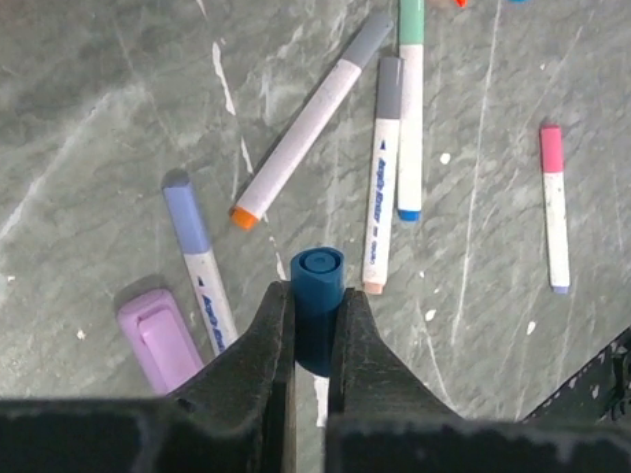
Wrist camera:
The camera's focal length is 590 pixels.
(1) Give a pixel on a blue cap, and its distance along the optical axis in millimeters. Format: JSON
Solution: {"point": [316, 274], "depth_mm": 127}
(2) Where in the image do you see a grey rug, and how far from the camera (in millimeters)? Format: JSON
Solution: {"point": null, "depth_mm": null}
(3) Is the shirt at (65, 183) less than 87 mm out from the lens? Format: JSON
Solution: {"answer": null}
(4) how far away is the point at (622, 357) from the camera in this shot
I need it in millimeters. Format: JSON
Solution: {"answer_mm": 491}
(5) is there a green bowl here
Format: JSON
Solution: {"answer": false}
